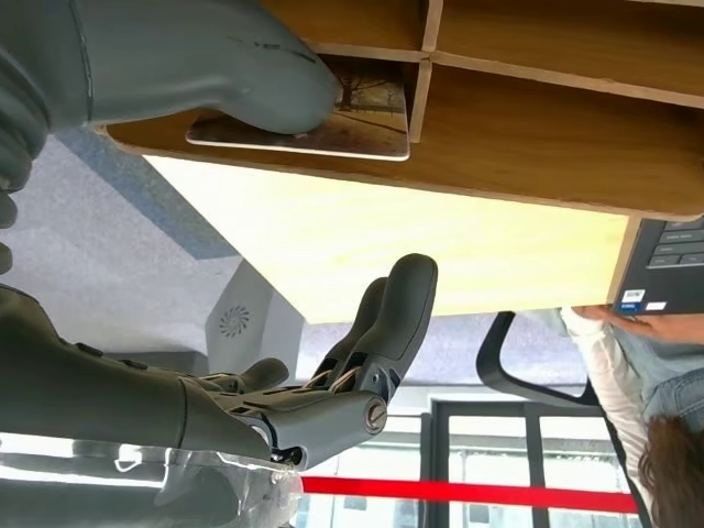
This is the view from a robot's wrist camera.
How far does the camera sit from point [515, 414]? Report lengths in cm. 320.2 cm
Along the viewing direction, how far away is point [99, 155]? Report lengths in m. 1.561 m
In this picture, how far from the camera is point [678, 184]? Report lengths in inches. 6.2 in
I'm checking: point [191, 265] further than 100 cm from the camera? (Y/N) Y
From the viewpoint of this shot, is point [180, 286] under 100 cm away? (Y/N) N
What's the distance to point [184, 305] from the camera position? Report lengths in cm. 255.0 cm
